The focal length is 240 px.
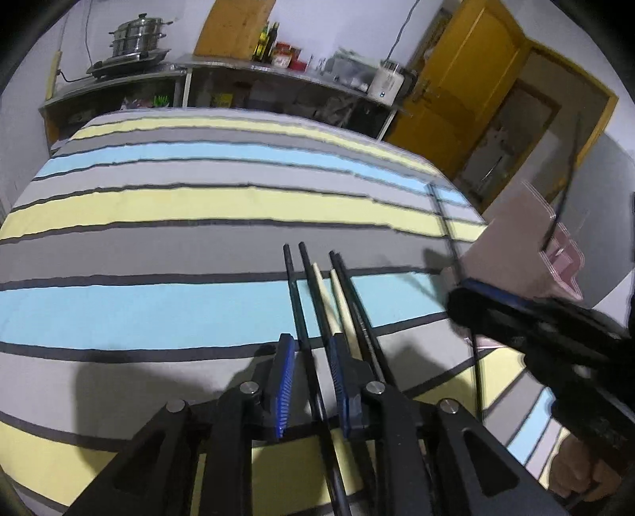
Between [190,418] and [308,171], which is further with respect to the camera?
[308,171]

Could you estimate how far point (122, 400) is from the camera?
0.086 m

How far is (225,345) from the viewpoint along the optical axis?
5.04 inches

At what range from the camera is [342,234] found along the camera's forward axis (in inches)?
8.51

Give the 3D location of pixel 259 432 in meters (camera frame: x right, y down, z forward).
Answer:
(-0.017, 0.049, 0.065)

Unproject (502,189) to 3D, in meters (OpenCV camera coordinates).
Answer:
(2.282, -1.065, 2.167)

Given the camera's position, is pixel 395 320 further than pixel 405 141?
No

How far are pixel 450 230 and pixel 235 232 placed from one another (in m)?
0.300

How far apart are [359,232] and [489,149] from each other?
3950mm

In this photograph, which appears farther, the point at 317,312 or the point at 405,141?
the point at 405,141

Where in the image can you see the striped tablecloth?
[159,237]

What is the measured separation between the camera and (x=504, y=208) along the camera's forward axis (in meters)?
0.168

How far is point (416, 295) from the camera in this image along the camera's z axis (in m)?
0.204

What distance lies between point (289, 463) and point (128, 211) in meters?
0.213

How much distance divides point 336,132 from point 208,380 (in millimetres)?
446

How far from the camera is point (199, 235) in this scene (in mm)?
165

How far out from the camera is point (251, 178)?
0.225 metres

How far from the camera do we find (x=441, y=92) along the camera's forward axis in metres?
1.003
